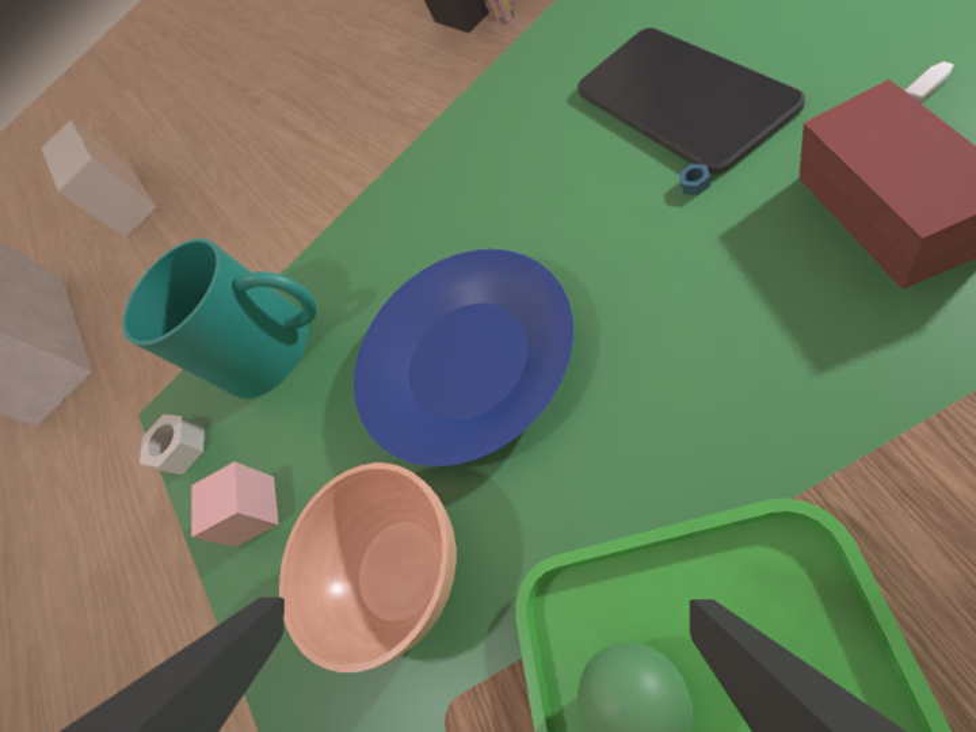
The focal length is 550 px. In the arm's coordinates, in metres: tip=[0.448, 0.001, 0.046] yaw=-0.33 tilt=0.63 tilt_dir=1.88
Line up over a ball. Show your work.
Ball: pixel (633, 692)
Where the gripper would land if lowered straight down: (617, 638)
Gap right in the image ~ 0.012 m
Gap up in the image ~ -0.019 m
Image right, in the arm's axes = (cos(yaw), sin(yaw)) = (cos(-0.33), sin(-0.33)) = (0.946, -0.324)
Image up, in the arm's axes = (-sin(yaw), cos(yaw)) = (0.324, 0.946)
Move = gap right * image right + gap up * image up = 0.012 * (0.946, -0.324) + (-0.019) * (0.324, 0.946) = (0.005, -0.022) m
Goal = tip + move = (0.448, 0.001) + (0.005, -0.022) = (0.453, -0.021) m
Distance to move = sqrt(0.005**2 + (-0.022)**2) = 0.023 m
Lined up already (within 0.02 m)? 0.023 >= 0.02, so no
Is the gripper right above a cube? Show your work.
Cube: pixel (233, 506)
Where the gripper would land if lowered straight down: (617, 638)
Gap right in the image ~ -0.212 m
Gap up in the image ~ 0.071 m
Image right, in the arm's axes = (cos(yaw), sin(yaw)) = (cos(-0.33), sin(-0.33)) = (0.946, -0.324)
Image up, in the arm's axes = (-sin(yaw), cos(yaw)) = (0.324, 0.946)
Move = gap right * image right + gap up * image up = -0.212 * (0.946, -0.324) + 0.071 * (0.324, 0.946) = (-0.178, 0.136) m
Goal = tip + move = (0.448, 0.001) + (-0.178, 0.136) = (0.270, 0.137) m
Distance to move = sqrt((-0.178)**2 + 0.136**2) = 0.224 m
Lined up (within 0.02 m)? 0.224 >= 0.02, so no
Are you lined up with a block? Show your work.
Block: pixel (895, 180)
Where the gripper would land if lowered straight down: (617, 638)
Gap right in the image ~ 0.151 m
Gap up in the image ~ 0.181 m
Image right, in the arm's axes = (cos(yaw), sin(yaw)) = (cos(-0.33), sin(-0.33)) = (0.946, -0.324)
Image up, in the arm's axes = (-sin(yaw), cos(yaw)) = (0.324, 0.946)
Move = gap right * image right + gap up * image up = 0.151 * (0.946, -0.324) + 0.181 * (0.324, 0.946) = (0.201, 0.122) m
Goal = tip + move = (0.448, 0.001) + (0.201, 0.122) = (0.649, 0.123) m
Distance to move = sqrt(0.201**2 + 0.122**2) = 0.235 m
Lined up (within 0.02 m)? 0.235 >= 0.02, so no
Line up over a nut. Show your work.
Nut: pixel (693, 174)
Where the gripper would land if lowered straight down: (617, 638)
Gap right in the image ~ 0.073 m
Gap up in the image ~ 0.255 m
Image right, in the arm's axes = (cos(yaw), sin(yaw)) = (cos(-0.33), sin(-0.33)) = (0.946, -0.324)
Image up, in the arm's axes = (-sin(yaw), cos(yaw)) = (0.324, 0.946)
Move = gap right * image right + gap up * image up = 0.073 * (0.946, -0.324) + 0.255 * (0.324, 0.946) = (0.152, 0.218) m
Goal = tip + move = (0.448, 0.001) + (0.152, 0.218) = (0.600, 0.219) m
Distance to move = sqrt(0.152**2 + 0.218**2) = 0.266 m
Lined up already (within 0.02 m)? 0.266 >= 0.02, so no
